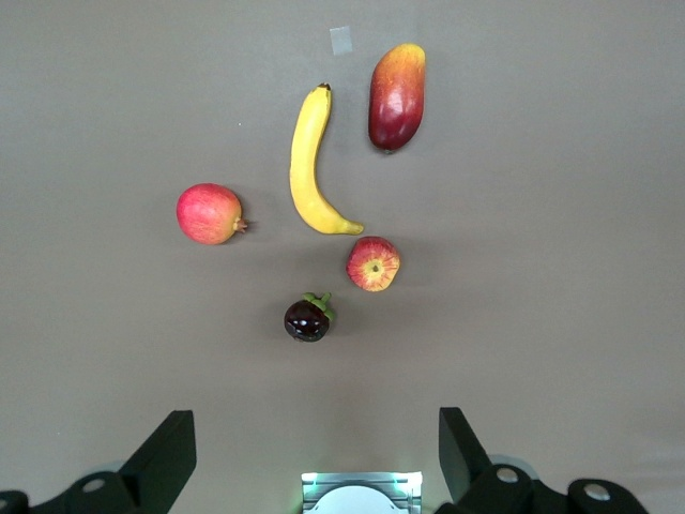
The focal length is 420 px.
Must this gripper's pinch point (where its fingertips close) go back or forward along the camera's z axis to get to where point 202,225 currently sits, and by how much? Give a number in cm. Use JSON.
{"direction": "forward", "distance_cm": 33.1}

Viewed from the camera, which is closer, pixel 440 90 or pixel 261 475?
pixel 440 90

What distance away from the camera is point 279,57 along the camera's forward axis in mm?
507

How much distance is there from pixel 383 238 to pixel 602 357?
1.225 feet

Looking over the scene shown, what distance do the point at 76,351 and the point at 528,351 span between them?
67.8 centimetres

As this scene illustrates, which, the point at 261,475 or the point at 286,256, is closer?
the point at 286,256

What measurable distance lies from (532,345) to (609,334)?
0.11m

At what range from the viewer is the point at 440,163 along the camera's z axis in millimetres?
538

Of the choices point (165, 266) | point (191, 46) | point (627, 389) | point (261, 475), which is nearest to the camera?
point (191, 46)

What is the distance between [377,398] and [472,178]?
0.35m

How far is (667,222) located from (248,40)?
59.4 cm

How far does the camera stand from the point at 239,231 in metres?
0.57

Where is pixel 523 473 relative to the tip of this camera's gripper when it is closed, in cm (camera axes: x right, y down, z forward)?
(5.5, -0.9, -6.1)

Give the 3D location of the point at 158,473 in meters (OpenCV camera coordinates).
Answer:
(-0.055, 0.062, 0.121)

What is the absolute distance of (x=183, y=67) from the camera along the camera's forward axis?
512mm

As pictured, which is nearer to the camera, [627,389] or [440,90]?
[440,90]

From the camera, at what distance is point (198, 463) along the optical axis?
2.221 ft

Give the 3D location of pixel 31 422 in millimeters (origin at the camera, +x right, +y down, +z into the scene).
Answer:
(-504, 258, 660)

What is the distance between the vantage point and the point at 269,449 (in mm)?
666

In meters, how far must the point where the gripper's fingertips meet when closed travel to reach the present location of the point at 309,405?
0.51

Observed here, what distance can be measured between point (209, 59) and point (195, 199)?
0.582 ft

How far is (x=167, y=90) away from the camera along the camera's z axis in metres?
0.52

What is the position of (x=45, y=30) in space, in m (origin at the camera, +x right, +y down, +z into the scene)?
(-0.367, -0.282, 0.504)

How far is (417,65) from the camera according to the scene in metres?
0.47

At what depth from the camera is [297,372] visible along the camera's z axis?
2.054 feet

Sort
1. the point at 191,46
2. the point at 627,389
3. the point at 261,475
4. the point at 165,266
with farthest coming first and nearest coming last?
the point at 261,475 > the point at 627,389 > the point at 165,266 > the point at 191,46

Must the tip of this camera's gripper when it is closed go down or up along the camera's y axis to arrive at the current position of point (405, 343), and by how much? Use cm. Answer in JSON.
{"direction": "down", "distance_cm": 5.7}
